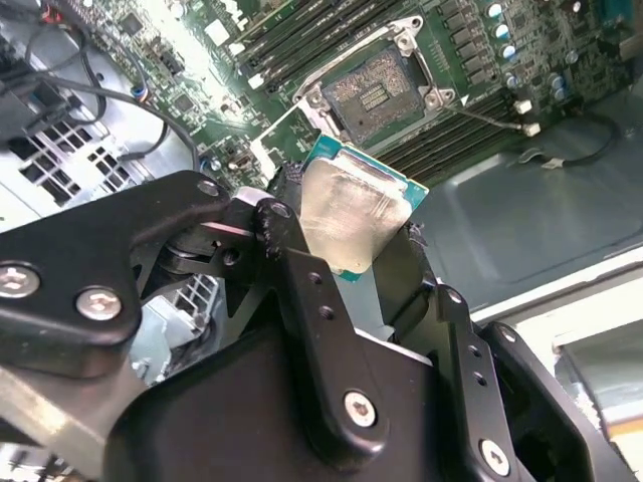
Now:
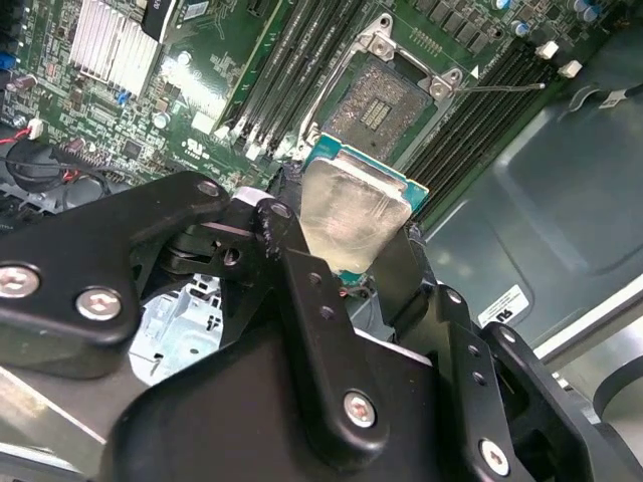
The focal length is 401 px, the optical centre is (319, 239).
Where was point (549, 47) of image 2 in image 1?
[525, 105]
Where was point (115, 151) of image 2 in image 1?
[112, 17]
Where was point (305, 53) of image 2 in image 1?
[340, 15]
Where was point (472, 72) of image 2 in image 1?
[462, 99]
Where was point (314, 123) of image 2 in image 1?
[320, 81]
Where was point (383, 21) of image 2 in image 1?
[414, 21]
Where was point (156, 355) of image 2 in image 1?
hidden
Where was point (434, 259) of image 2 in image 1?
hidden
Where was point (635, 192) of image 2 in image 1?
[548, 234]
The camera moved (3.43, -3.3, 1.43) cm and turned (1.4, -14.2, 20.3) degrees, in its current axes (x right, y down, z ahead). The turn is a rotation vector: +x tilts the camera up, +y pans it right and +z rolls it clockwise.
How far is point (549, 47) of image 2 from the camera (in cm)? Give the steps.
Match in image 1: (525, 105)
Lens distortion: small
With the camera's turn undone = (525, 105) rotated by (-1.4, 14.2, -20.3) degrees = (594, 4)
Disparity in x = 594 - 549 = 45 px
Pixels from centre = 594 - 319 = 275 px
Depth = (focal length · move right - pixels from centre · move ahead) / disparity = (401 · 3.43 - 275 · 1.43) / 45 = (1375.43 - 393.25) / 45 = 982.18 / 45 = 21.8 cm
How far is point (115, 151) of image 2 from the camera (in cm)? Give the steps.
Match in image 1: (112, 17)
Lens distortion: small
With the camera's turn undone = (112, 17) rotated by (-1.4, 14.2, -20.3) degrees = (172, 111)
Disparity in x = 172 - 115 = 57 px
Pixels from centre = 172 - 319 = -147 px
Depth = (focal length · move right - pixels from centre · move ahead) / disparity = (401 · 3.43 - (-147) · 1.43) / 57 = (1375.43 - (-210.21)) / 57 = 1585.64 / 57 = 27.8 cm
